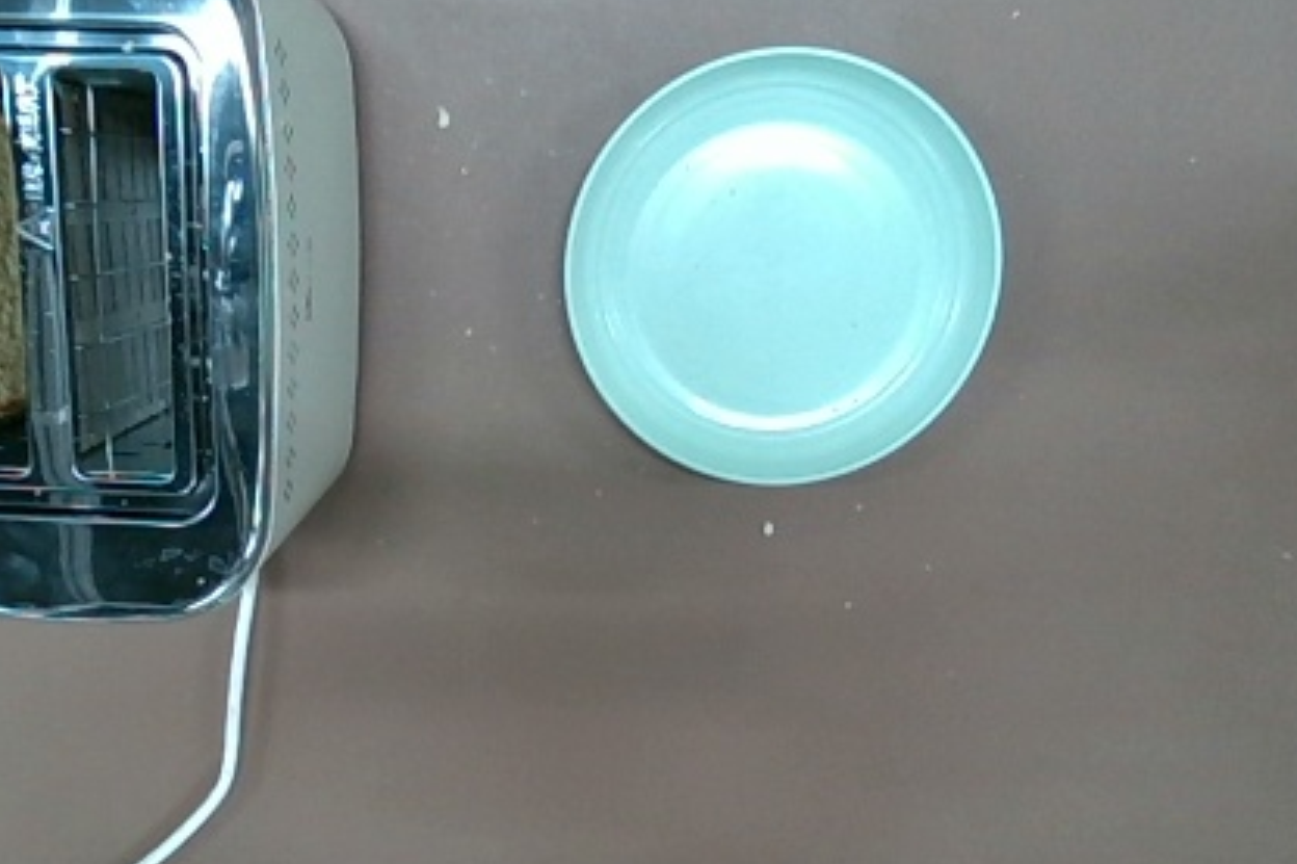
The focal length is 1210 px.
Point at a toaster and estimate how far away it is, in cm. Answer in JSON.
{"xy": [169, 82], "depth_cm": 39.1}
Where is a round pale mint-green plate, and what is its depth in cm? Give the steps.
Position in the image: (781, 269)
Endpoints: (565, 265), (999, 265)
Apparent span = 999 - 565 = 434 px
True span ≈ 19.8 cm
Depth = focal length · true span / apparent span = 1210 · 19.8 / 434 = 55.2 cm
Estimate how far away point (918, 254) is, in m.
0.561
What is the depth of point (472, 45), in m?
0.557
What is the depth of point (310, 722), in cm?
64.5
